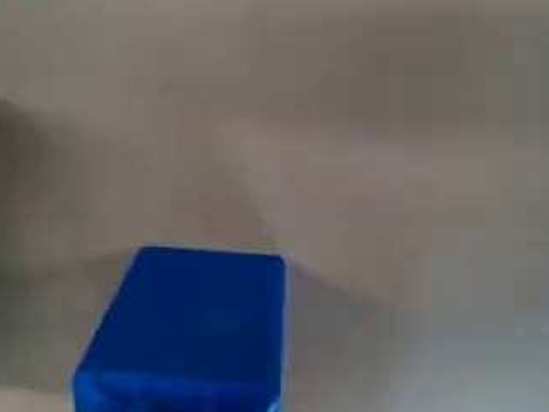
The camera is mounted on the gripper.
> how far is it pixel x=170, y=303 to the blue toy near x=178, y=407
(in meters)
0.036 meters
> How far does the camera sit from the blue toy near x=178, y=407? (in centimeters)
13.3 centimeters
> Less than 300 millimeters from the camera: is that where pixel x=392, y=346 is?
yes
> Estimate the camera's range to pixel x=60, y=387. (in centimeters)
21.5 centimeters
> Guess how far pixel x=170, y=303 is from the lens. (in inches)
6.5 inches
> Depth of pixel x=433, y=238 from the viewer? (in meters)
0.193 meters
